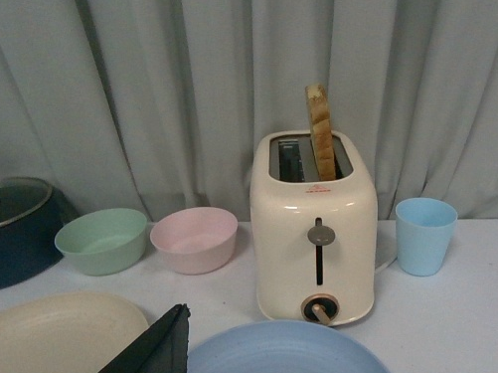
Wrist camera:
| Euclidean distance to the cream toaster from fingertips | 10.0 inches |
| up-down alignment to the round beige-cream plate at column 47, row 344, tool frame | down by 10.2 inches |
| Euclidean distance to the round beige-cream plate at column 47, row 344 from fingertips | 17.4 inches |
